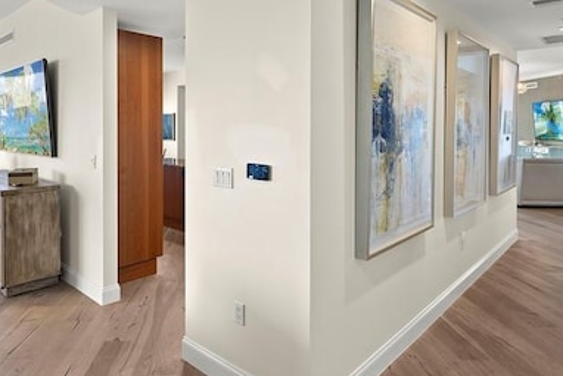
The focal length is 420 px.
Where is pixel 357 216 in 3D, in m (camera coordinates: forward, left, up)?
(2.16, -0.36, -0.13)

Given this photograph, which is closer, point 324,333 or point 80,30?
point 324,333

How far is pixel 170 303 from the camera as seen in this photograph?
334cm

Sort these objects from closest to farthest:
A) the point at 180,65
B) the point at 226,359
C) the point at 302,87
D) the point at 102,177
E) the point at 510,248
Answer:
the point at 302,87 → the point at 226,359 → the point at 102,177 → the point at 510,248 → the point at 180,65

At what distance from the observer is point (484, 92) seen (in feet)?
12.5

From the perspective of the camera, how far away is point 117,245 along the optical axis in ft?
11.1

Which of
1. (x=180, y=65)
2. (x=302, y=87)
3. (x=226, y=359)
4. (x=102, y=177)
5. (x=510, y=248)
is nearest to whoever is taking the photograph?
(x=302, y=87)

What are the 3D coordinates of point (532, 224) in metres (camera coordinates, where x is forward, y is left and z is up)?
(6.32, -3.42, -0.46)

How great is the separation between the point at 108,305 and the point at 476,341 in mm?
2592

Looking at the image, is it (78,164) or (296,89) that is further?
(78,164)

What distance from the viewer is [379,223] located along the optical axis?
2.28 meters

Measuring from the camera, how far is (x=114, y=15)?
2970 mm

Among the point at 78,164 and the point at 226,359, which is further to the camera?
the point at 78,164

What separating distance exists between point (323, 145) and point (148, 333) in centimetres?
184

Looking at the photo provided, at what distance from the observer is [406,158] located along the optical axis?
253cm

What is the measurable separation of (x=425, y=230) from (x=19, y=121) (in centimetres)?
387

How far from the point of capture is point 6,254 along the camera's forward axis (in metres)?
3.20

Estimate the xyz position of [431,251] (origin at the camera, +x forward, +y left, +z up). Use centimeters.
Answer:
(307, -100, -41)

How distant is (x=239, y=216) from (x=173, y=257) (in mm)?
2550

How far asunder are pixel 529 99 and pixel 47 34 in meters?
10.9

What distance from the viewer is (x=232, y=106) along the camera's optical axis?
84.2 inches

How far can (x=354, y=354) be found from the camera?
2307 mm

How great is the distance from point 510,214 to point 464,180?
201cm
